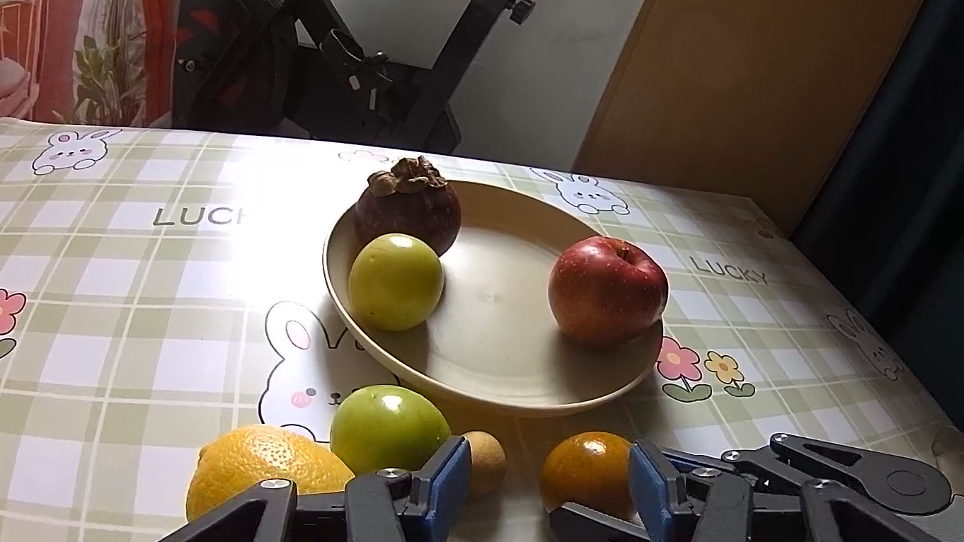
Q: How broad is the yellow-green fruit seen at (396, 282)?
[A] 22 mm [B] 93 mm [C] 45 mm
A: C
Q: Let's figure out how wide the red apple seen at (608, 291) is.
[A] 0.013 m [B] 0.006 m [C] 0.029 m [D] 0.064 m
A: D
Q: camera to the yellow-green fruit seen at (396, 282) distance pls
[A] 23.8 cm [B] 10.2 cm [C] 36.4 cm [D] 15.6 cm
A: A
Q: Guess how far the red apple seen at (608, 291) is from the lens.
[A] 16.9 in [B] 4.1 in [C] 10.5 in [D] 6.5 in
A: C
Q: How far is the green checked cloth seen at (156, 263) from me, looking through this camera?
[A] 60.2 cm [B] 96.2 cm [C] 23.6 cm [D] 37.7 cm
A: C
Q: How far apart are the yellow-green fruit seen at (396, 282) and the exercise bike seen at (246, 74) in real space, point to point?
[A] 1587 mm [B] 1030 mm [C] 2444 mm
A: B
